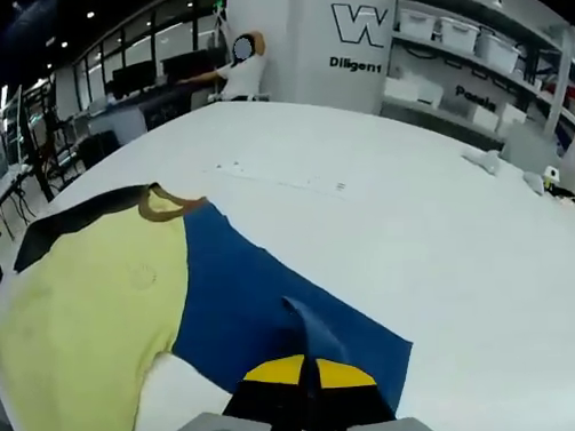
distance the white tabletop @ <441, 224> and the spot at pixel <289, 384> 336 millimetres.
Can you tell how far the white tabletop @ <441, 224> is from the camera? 310 millimetres.
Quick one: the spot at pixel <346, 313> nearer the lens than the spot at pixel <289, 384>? No.
